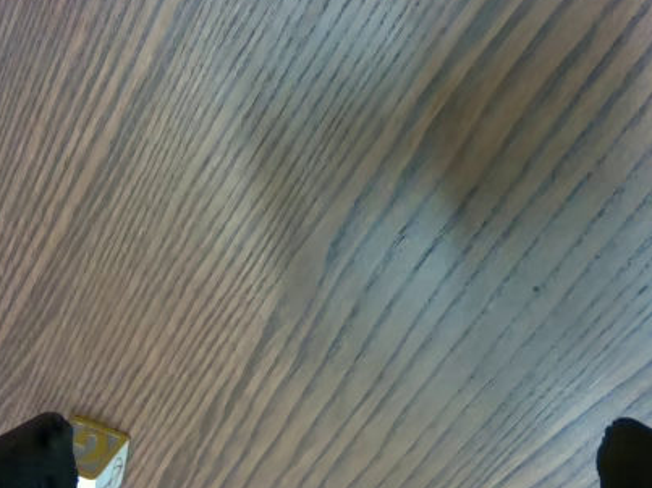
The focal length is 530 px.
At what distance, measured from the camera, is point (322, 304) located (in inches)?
8.25

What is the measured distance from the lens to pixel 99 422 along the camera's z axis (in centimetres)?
25.5

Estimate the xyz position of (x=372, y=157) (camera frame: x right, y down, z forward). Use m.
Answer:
(0.017, -0.031, 0.186)

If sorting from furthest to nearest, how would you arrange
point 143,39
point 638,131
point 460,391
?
point 460,391
point 143,39
point 638,131

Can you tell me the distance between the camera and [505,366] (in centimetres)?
20.2

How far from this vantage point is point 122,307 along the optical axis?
0.229 meters

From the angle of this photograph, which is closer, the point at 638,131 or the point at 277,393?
the point at 638,131

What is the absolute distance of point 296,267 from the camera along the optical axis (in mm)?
206

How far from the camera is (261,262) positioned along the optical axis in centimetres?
20.8

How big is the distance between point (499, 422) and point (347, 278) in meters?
0.087

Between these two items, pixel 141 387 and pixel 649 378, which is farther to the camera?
pixel 141 387

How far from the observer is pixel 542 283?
189 mm

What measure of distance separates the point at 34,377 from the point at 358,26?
216 millimetres

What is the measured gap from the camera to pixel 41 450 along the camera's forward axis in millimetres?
80

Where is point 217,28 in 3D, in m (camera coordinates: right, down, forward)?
(-0.037, -0.074, 0.183)

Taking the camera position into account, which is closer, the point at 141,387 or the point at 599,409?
the point at 599,409

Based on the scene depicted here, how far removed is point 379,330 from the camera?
20.8 centimetres

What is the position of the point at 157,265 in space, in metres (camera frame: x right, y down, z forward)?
(-0.069, 0.009, 0.219)

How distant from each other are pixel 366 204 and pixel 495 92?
2.30 inches

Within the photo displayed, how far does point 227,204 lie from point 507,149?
0.104 metres

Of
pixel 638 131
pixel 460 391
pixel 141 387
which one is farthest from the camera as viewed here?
pixel 141 387

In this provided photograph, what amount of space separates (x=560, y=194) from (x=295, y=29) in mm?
106

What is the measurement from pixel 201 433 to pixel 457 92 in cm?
18.5
